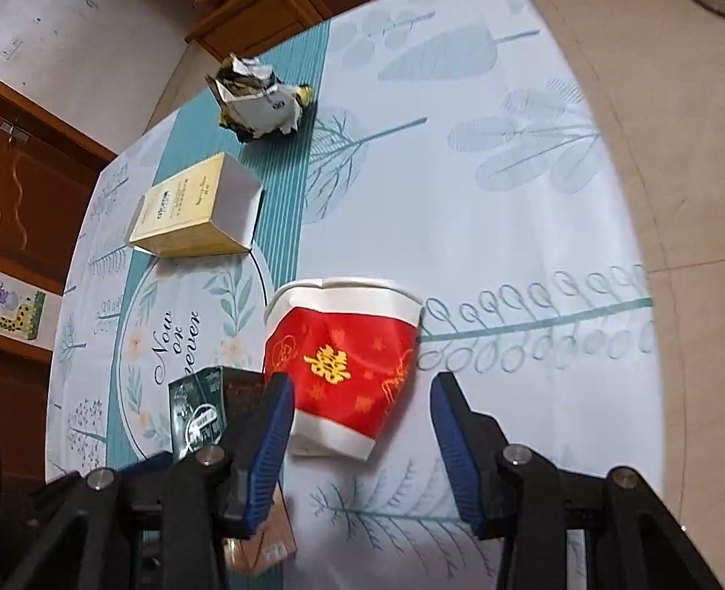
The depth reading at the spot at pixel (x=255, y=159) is 27.1 centimeters.
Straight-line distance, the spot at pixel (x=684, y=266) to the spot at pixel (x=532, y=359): 77.2 centimeters.
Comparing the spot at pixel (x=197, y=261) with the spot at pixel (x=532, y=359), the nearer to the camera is the spot at pixel (x=532, y=359).
